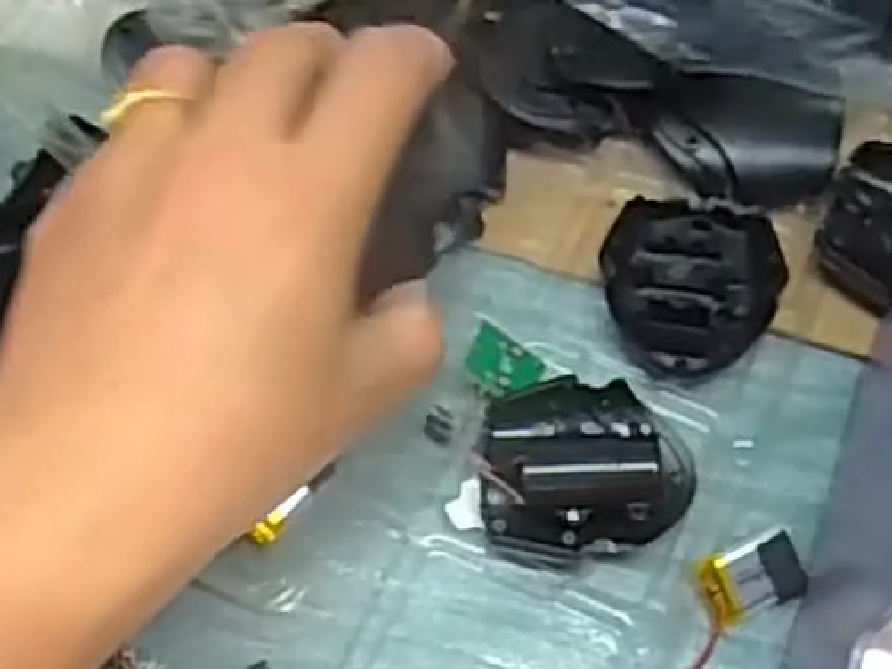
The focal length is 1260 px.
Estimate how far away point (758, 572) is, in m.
0.350
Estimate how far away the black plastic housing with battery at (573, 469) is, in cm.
36.3
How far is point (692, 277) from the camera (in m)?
0.381
